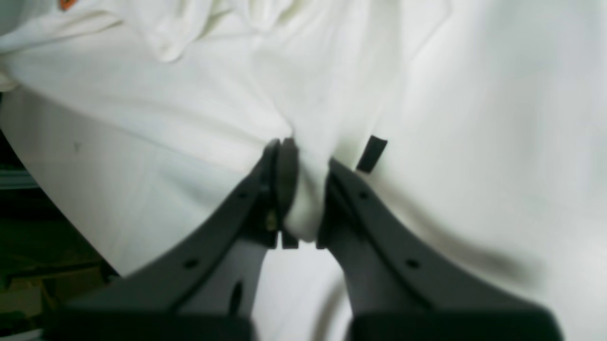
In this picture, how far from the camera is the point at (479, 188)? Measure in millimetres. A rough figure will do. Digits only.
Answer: 114
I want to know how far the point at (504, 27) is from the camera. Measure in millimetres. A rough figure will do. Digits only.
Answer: 112
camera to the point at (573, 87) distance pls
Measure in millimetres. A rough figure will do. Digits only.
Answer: 101
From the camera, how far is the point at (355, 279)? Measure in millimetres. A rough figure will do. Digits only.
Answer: 80
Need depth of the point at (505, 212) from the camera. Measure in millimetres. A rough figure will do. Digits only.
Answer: 112
